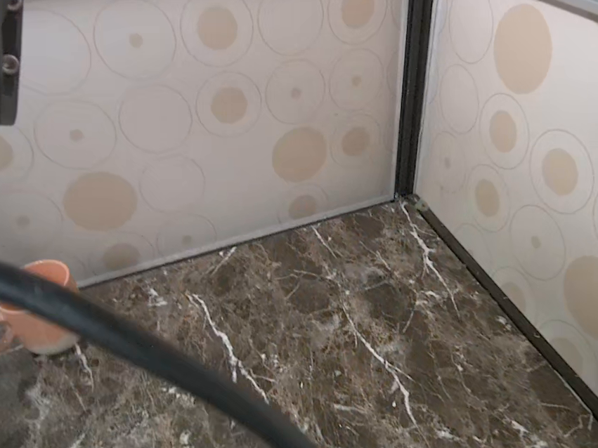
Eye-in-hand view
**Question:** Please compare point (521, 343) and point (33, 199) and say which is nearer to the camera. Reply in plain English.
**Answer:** Measured from the camera, the closer of point (521, 343) and point (33, 199) is point (521, 343).

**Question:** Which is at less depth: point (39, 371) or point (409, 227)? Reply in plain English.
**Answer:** The nearer to the camera, of point (39, 371) and point (409, 227), is point (39, 371).

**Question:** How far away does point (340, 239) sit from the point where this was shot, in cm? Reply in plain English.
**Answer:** From where the picture was taken, point (340, 239) is about 82.8 cm away.

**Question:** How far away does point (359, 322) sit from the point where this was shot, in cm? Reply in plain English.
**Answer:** Relative to the camera, point (359, 322) sits at a depth of 68.7 cm.

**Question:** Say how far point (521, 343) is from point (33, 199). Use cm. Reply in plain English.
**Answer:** The direct distance between point (521, 343) and point (33, 199) works out to 74.6 cm.

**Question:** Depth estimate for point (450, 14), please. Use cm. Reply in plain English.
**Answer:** Point (450, 14) has a depth from the camera of 71.8 cm.

